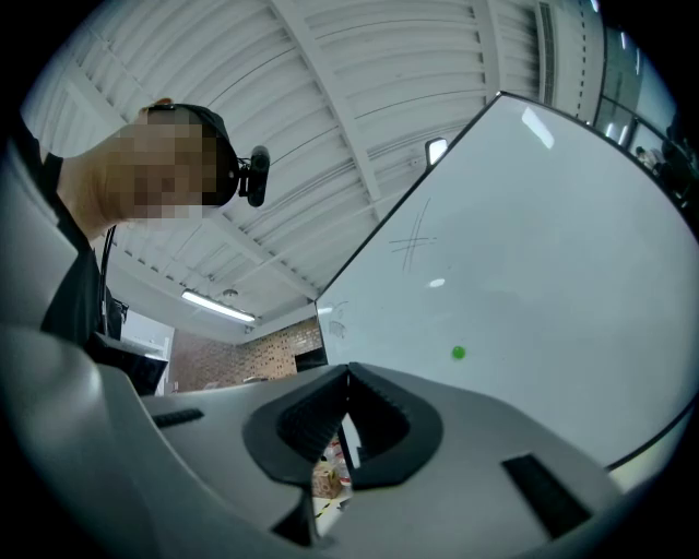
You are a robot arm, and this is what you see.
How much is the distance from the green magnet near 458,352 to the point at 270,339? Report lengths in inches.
roughly 136.0 inches
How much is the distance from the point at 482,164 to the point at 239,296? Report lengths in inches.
roughly 127.5 inches
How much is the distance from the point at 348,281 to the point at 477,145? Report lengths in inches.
roughly 25.3 inches
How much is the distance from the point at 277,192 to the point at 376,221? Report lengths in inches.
roughly 48.7 inches
